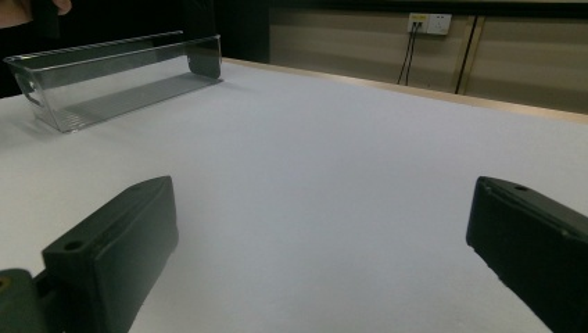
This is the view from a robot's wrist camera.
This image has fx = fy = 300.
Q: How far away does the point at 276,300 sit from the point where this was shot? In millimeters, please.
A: 163
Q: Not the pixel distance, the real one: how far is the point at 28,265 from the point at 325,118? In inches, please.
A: 11.7
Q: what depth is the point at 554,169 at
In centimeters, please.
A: 26.1
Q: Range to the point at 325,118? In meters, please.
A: 0.366
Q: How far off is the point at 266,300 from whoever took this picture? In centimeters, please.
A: 16.3
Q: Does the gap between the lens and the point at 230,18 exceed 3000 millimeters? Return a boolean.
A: false
